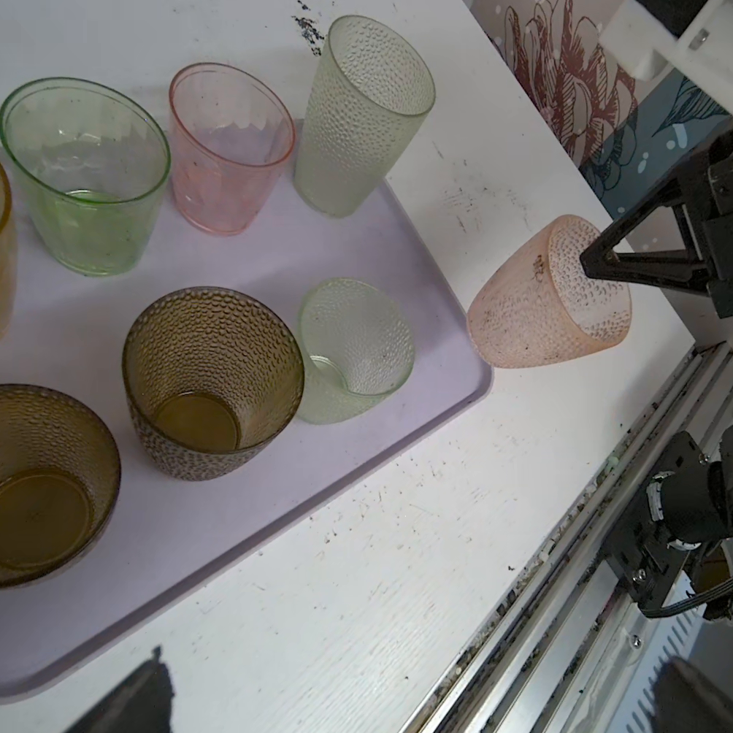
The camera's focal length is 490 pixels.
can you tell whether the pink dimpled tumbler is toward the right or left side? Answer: Left
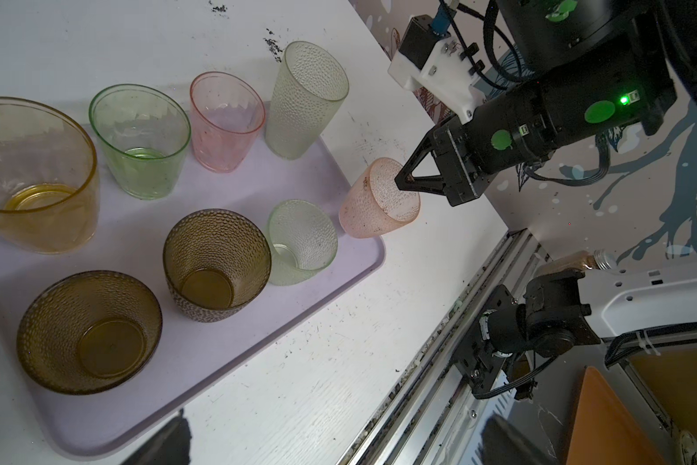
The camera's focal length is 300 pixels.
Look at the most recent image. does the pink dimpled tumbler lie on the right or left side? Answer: Left
